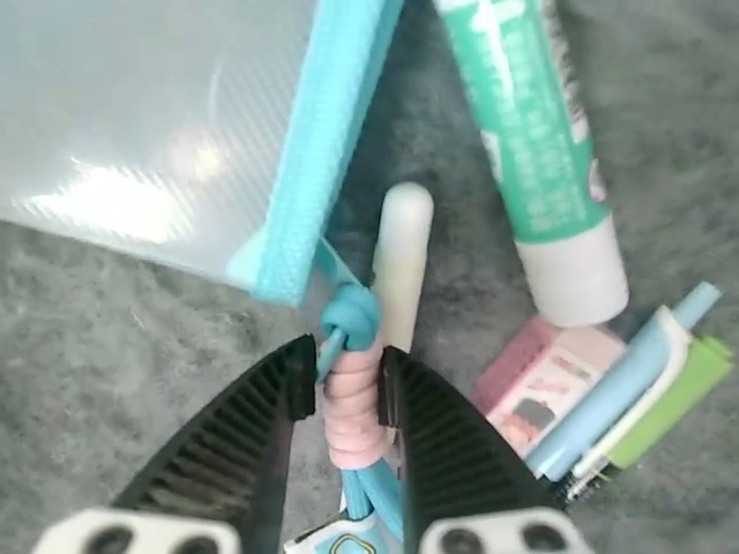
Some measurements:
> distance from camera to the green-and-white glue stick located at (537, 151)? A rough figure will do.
~0.10 m
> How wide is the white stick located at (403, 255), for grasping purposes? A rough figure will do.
~0.01 m
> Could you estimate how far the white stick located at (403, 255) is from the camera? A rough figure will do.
~0.12 m
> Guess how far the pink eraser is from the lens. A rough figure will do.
~0.12 m
